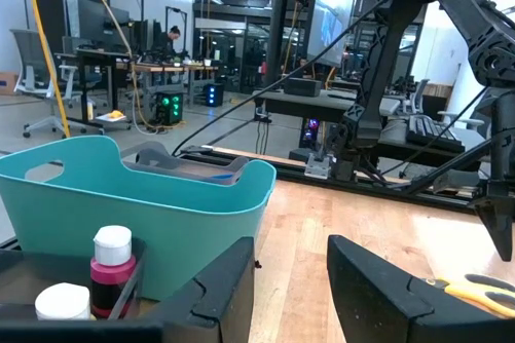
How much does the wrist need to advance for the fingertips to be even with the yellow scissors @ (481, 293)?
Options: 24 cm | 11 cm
24 cm
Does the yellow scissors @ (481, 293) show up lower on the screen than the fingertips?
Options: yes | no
yes
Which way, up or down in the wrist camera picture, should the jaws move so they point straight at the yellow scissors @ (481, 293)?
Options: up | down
down
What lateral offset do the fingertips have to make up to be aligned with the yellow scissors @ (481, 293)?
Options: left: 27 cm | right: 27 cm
right: 27 cm
